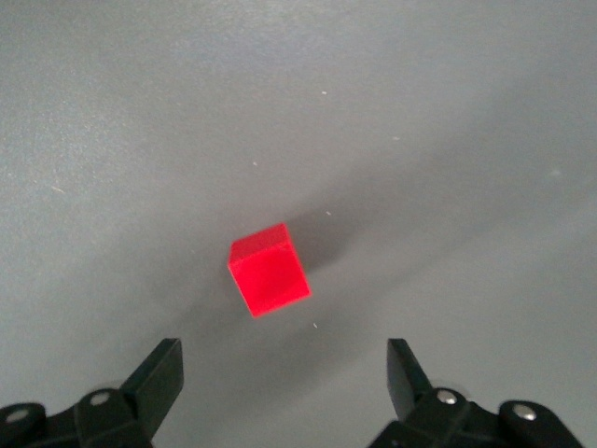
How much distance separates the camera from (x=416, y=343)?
0.256 m

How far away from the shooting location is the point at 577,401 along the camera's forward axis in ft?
0.951

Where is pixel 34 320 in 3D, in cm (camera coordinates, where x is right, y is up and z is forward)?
(-16.3, -5.8, 21.8)

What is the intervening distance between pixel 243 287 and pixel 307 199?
0.218ft

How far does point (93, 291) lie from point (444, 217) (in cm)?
22.4

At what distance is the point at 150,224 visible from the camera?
8.31 inches

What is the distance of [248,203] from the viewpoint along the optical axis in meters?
0.215

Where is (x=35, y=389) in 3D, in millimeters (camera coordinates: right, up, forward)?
(-171, -106, 231)

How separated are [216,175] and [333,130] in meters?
0.072

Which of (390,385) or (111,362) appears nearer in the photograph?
(390,385)

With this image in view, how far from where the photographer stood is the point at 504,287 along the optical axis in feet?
0.829

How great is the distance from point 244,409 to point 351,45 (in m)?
0.245

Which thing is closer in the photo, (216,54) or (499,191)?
(216,54)

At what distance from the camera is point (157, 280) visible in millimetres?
221

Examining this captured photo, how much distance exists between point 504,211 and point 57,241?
27.7 centimetres

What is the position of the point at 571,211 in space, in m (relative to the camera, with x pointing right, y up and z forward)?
(0.183, 0.010, 0.242)

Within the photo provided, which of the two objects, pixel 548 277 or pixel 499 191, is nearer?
pixel 499 191

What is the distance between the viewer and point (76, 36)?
0.181 m

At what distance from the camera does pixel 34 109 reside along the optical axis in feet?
0.616

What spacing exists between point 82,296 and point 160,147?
10.4cm

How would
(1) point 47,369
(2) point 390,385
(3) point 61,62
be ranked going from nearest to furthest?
(2) point 390,385 < (3) point 61,62 < (1) point 47,369

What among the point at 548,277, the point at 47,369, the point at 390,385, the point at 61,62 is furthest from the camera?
the point at 548,277

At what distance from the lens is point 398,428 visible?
85 mm
